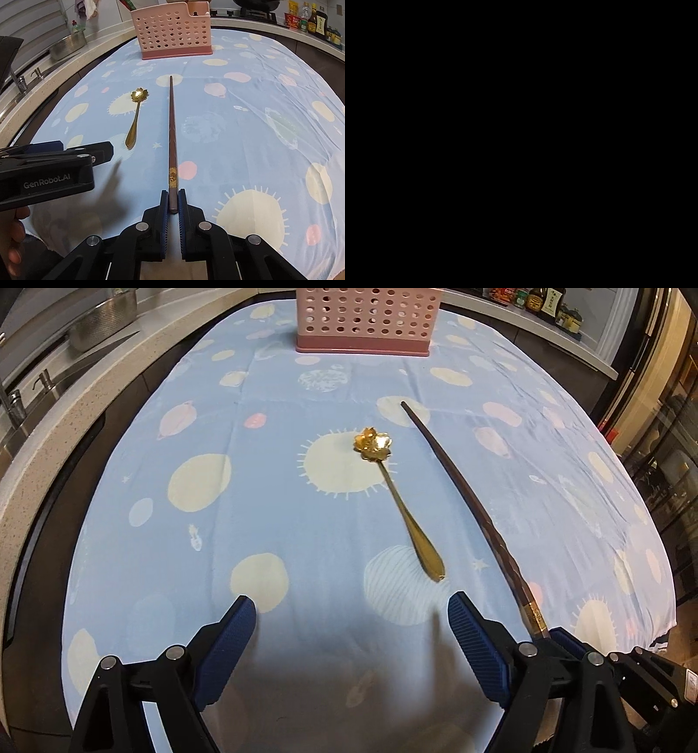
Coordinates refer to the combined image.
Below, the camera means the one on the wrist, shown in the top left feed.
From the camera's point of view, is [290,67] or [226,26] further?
[226,26]

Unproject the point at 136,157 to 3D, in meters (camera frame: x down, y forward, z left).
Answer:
(0.018, 0.166, 0.038)

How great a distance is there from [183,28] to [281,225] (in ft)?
1.317

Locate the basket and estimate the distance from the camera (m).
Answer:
[173, 34], 0.328 m

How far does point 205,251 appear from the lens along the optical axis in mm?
58

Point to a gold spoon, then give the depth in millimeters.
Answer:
(136, 117), 214 millimeters

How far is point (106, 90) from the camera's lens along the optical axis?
0.293 metres

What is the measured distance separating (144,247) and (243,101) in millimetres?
211

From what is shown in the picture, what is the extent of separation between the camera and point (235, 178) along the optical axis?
0.131 metres

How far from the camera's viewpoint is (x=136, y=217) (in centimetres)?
12.1

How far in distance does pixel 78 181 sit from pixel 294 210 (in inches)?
6.48

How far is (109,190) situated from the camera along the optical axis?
14.3cm

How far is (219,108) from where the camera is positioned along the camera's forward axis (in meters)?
0.199

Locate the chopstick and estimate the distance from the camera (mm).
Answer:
(172, 127), 177 mm

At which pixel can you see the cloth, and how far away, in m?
(263, 127), 0.168 m

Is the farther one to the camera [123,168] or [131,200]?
[123,168]

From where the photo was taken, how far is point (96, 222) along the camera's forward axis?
0.396 ft

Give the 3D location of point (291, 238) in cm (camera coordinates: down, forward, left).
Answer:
(7.7, 8.3, -9.7)

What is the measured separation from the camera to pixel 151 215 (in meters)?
0.085

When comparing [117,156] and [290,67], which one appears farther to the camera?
[290,67]

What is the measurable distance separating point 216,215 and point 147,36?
15.87 inches
